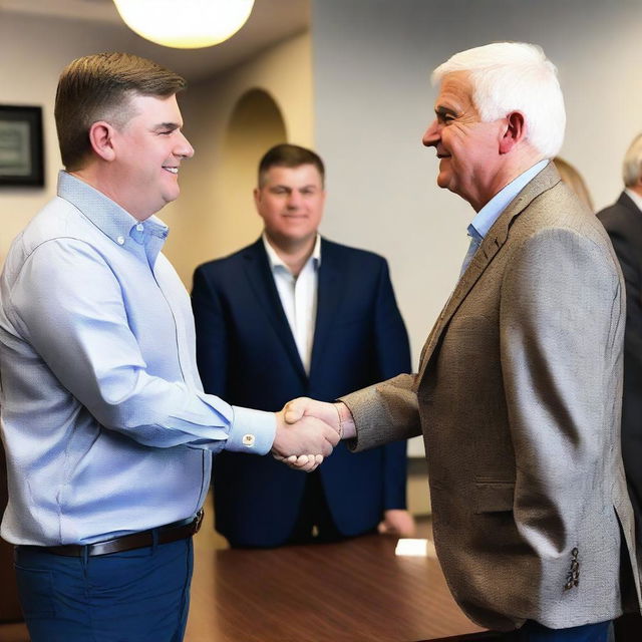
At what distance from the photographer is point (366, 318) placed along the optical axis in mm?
3619

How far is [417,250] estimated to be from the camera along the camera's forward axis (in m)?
5.05

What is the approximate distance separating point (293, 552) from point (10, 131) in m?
3.19

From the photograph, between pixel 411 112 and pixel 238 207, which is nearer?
pixel 411 112

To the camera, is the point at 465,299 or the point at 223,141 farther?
the point at 223,141

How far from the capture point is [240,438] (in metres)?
2.00

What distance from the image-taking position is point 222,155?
6.47m

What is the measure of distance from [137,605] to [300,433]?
58 centimetres

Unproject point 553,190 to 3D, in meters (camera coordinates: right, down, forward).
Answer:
(0.42, -0.24, 1.93)

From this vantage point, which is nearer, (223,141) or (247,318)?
(247,318)

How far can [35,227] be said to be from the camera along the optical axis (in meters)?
1.87

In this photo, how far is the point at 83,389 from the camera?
1.80 meters

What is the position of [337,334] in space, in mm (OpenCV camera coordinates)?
(56, 46, 3572)

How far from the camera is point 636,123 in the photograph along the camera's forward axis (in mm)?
5219

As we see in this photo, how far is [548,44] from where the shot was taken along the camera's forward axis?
5.18 metres

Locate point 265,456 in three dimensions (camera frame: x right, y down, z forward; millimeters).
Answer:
(-183, 447, 3488)

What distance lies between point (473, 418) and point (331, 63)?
320 cm

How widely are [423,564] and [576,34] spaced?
10.1 ft

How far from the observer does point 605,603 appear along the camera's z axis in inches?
72.4

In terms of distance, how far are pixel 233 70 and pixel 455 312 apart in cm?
443

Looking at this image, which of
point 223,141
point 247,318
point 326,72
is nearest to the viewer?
point 247,318

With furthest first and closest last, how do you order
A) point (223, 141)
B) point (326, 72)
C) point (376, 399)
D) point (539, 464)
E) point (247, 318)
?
point (223, 141) > point (326, 72) > point (247, 318) > point (376, 399) > point (539, 464)

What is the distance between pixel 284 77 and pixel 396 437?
10.4ft
